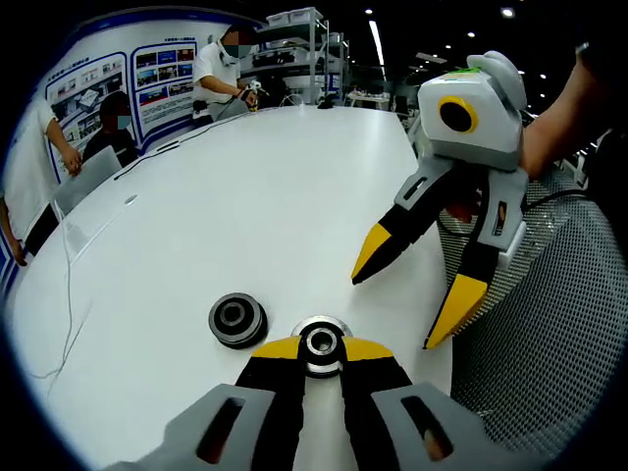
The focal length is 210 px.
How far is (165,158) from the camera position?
556mm

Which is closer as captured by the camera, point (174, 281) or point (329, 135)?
point (174, 281)

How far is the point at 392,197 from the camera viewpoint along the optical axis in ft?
0.98

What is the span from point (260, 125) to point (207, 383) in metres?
0.95

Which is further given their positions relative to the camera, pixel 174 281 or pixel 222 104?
pixel 222 104

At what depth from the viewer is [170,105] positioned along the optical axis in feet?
5.11

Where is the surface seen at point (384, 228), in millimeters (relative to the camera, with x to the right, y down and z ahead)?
(50, -10, 155)

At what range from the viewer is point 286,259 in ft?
0.67

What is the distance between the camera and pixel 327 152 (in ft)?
1.50

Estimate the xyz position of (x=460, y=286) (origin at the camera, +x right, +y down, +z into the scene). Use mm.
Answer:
(80, 25, 96)

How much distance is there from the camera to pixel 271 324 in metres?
0.15

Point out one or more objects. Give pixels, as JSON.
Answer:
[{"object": "mesh chair", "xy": [530, 343]}]

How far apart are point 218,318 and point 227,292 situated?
0.04 m

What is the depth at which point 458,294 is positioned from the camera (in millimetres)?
95

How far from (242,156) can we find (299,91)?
95.22 inches

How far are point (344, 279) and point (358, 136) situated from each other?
564 millimetres

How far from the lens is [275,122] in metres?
0.84
